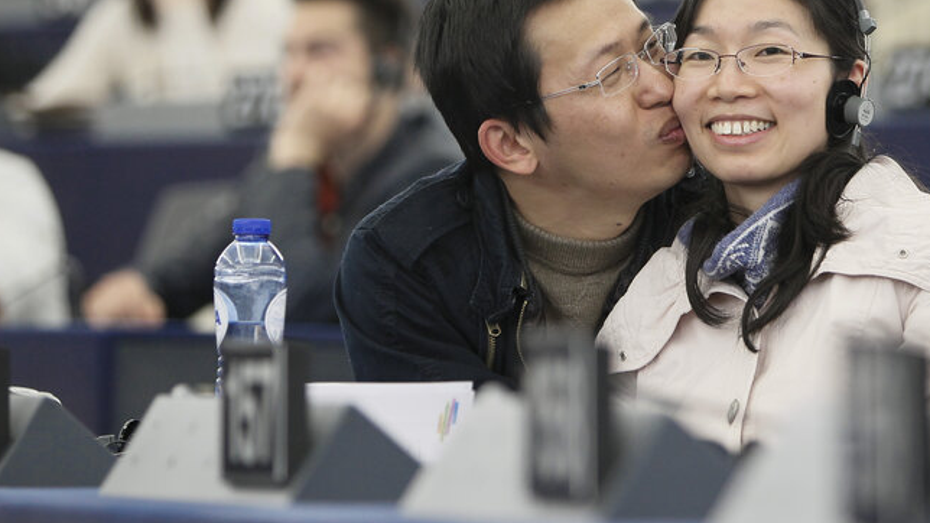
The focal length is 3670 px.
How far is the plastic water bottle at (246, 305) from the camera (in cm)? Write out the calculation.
Endpoints: (264, 218), (216, 392)
Actual size ≈ 26.1 cm
Size in pixels = √((264 - 216)² + (392 - 218)²) = 180 px
Distance from the camera = focal length × actual size / size in pixels = 3670 × 26.1 / 180 = 532.1 cm
